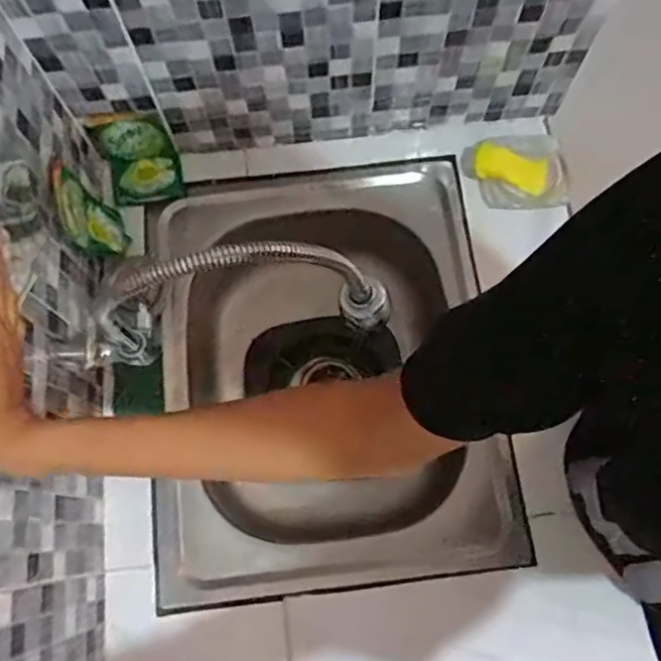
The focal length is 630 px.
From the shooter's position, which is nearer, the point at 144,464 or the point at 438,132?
the point at 144,464

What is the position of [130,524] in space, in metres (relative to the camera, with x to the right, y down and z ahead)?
(-0.217, 0.211, 0.682)

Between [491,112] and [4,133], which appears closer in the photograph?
[4,133]

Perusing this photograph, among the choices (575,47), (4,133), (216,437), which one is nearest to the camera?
(216,437)

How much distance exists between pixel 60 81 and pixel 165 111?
0.12m

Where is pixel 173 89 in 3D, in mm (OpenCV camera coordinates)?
(-174, -267, 695)

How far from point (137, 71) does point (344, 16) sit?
22.6cm

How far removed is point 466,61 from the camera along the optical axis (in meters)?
0.71

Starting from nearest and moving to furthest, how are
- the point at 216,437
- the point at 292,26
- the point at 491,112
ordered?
the point at 216,437 → the point at 292,26 → the point at 491,112

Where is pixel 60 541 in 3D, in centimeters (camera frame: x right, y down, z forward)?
(-24.7, 19.2, 57.2)

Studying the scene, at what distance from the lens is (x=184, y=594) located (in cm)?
65.8

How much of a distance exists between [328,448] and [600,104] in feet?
1.88

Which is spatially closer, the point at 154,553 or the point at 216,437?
the point at 216,437

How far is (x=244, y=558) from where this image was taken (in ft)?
2.22

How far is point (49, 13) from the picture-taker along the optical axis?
57.9cm

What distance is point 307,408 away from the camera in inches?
16.93

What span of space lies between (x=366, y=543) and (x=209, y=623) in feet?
0.60

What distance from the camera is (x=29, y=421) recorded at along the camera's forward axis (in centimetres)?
43.0

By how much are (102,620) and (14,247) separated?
1.279ft

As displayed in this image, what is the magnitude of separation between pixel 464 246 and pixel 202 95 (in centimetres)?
36.4

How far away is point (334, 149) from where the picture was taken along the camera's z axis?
0.83m

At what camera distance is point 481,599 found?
0.66 m

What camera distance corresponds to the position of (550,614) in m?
0.65
